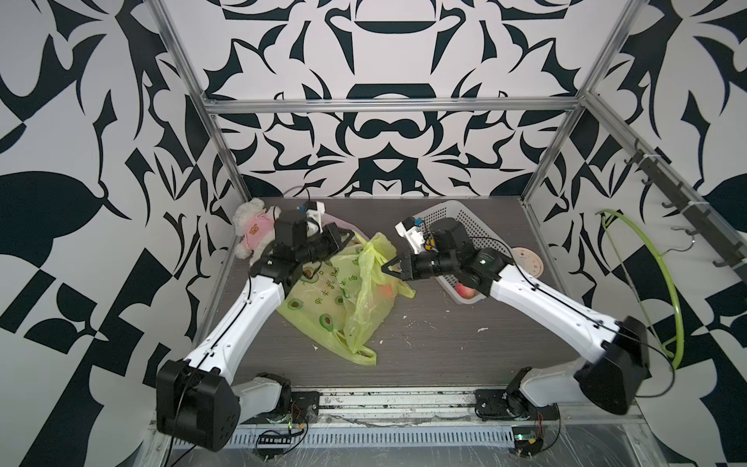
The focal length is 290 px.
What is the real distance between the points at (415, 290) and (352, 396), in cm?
35.2
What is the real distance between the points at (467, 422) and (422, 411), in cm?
11.2
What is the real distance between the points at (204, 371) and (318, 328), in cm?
46.4
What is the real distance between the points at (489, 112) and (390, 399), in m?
0.93
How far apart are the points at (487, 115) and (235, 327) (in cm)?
96.6
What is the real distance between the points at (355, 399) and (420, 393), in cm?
17.4
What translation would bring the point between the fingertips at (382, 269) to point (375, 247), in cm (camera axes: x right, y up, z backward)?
-1.7, 5.2, -2.1
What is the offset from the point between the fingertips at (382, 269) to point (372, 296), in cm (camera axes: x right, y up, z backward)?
-2.5, -6.5, 1.0
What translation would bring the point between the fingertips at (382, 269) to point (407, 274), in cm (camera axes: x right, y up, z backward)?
5.3, 0.1, 9.0
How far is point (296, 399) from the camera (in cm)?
75.5
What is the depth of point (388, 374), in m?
0.81
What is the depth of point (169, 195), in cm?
81.6
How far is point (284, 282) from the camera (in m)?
0.55
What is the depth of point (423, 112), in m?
0.99
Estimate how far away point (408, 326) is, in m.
0.89
